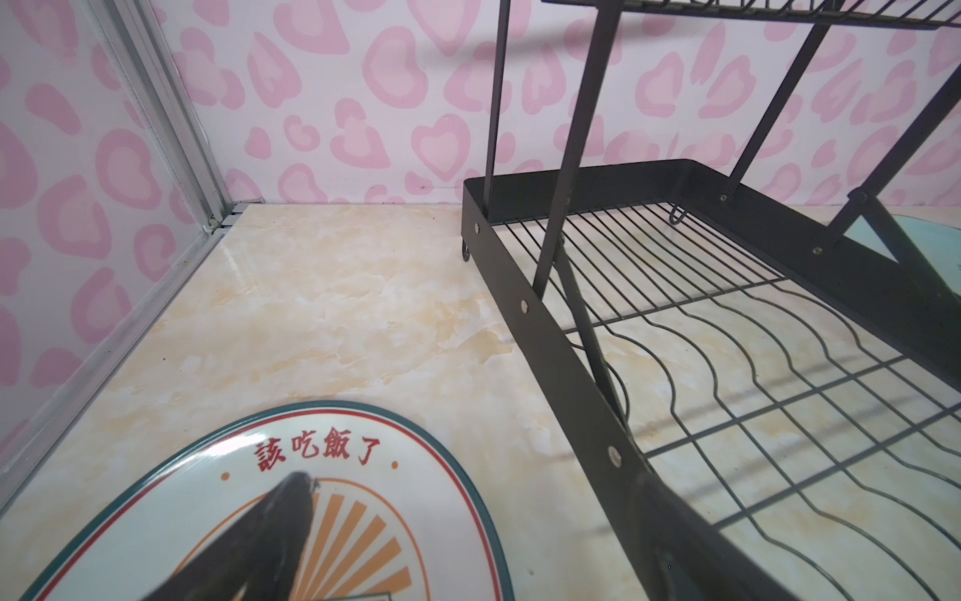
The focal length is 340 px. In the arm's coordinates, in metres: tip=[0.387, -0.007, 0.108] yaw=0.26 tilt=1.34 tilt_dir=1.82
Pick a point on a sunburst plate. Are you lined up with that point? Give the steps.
Sunburst plate: at (337, 467)
Where the gripper would land, going straight down: (458, 578)
Offset right in the picture: about -0.069 m
Offset up in the picture: about 0.047 m
Picture right, in the arm's axes = (cos(yaw), sin(yaw)) = (cos(0.26), sin(0.26)) = (0.966, 0.257)
Picture up, in the arm's axes = (-sin(yaw), cos(yaw)) = (-0.257, 0.966)
Move = offset right * picture right + offset up * picture up = -0.069 * (0.966, 0.257) + 0.047 * (-0.257, 0.966) = (-0.079, 0.028) m
Target = tip + move = (0.387, -0.007) + (-0.079, 0.028) = (0.308, 0.021) m
Length of the move = sqrt((-0.079)^2 + 0.028^2) = 0.084 m
Lined up (within 0.02 m)? 0.084 >= 0.02, so no
